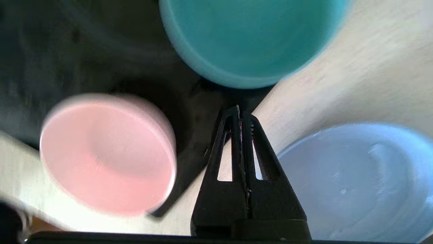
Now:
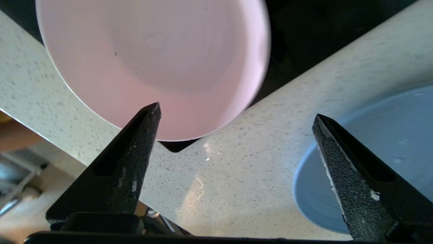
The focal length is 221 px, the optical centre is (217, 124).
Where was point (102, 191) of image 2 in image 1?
on the gripper
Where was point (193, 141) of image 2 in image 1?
[173, 206]
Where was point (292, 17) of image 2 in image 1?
[207, 107]
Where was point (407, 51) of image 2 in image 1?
[305, 106]
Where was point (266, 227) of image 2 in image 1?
out of view
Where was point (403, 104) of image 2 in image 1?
[323, 144]
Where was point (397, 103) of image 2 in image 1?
[316, 144]
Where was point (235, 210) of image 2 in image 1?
out of view
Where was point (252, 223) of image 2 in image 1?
out of view
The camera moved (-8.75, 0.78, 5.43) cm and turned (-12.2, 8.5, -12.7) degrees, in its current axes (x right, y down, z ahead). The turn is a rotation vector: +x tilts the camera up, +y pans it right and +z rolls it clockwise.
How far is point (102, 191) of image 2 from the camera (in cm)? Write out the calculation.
Same point in image 1: it moves with the camera, so can't triangulate
Depth by eye ≈ 6.9 cm
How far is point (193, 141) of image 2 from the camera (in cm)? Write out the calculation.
Same point in image 1: (173, 206)
Lens distortion: small
With the camera's turn undone = (173, 206) rotated by (12.2, -8.5, 12.7) degrees = (129, 143)
Disparity in x = 129 − 193 = -64 px
Pixels from centre = 129 − 217 = -88 px
Depth = (focal length × move right − pixels from centre × move ahead) / disparity = (221 × (-8.75) − (-88) × 5.43) / (-64) = (-1933.75 − (-477.84)) / (-64) = -1455.91 / (-64) = 22.7 cm
